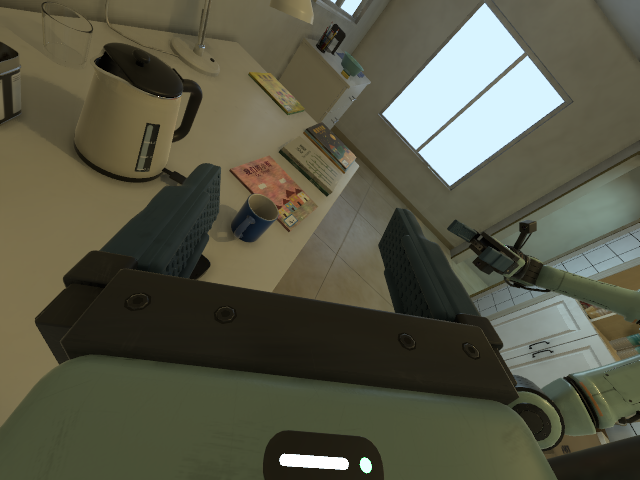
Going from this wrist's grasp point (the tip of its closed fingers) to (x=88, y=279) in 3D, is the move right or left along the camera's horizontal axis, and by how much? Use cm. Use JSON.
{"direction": "left", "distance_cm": 5.0}

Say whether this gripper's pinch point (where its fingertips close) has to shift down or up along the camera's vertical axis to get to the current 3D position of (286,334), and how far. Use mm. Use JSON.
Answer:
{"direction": "down", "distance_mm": 38}

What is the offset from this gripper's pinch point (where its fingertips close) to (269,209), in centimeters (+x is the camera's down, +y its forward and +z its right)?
(-5.7, 50.8, -11.6)

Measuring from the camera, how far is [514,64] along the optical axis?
111.51 inches

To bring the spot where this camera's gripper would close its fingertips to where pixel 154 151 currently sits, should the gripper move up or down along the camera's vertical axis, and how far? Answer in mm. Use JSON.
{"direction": "up", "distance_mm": 154}

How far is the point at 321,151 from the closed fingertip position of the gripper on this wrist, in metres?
1.143

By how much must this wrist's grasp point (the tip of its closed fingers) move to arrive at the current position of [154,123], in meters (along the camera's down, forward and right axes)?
(-0.189, 0.328, -0.286)

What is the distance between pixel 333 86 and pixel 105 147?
182.3 centimetres

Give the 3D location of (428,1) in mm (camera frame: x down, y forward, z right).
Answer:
(-2439, 2776, 1110)

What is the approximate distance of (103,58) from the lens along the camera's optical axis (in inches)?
17.60

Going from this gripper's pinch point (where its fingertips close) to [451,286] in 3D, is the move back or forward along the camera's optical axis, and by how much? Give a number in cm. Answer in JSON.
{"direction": "back", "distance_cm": 4.8}

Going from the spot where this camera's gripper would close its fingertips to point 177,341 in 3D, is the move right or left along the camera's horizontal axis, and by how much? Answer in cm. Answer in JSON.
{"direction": "left", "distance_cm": 2.0}

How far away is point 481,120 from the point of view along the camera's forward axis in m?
3.200

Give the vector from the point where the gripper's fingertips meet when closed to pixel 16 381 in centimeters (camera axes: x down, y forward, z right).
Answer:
(18.3, 16.6, -34.9)

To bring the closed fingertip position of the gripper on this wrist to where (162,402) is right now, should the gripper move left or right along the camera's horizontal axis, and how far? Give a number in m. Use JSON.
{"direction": "left", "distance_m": 0.018}

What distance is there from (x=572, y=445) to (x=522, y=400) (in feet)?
5.163

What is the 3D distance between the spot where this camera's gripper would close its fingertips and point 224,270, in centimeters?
47.3

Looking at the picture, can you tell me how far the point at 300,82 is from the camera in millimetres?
2024

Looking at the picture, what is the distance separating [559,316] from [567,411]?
2202 mm

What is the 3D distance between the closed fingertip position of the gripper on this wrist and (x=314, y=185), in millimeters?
885
